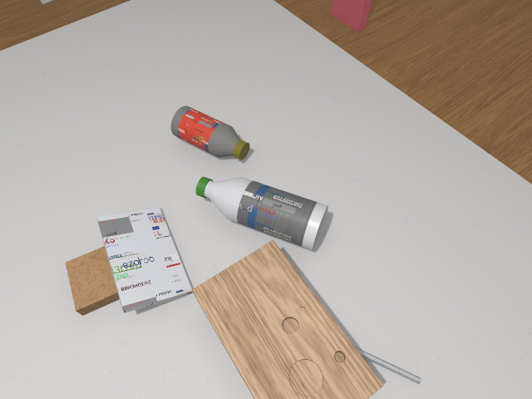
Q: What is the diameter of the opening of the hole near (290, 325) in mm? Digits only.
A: 19
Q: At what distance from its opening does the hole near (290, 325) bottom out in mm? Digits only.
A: 7
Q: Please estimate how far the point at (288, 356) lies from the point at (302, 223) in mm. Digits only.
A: 167
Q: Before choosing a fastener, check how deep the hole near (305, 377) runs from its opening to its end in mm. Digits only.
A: 3
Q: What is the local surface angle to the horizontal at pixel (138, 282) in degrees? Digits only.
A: 23
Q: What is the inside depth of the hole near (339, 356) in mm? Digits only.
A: 9
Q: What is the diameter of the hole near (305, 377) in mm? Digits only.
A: 36
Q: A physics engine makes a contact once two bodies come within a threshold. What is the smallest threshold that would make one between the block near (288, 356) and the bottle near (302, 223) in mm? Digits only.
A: 21
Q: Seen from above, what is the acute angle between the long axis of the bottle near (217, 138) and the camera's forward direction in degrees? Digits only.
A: 56
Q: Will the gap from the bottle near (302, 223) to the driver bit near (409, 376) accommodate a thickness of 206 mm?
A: No
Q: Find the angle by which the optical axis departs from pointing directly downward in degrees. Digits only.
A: 33
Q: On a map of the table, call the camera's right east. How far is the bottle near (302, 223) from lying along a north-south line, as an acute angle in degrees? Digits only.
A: 65
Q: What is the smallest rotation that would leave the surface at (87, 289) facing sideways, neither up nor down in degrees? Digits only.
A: 90
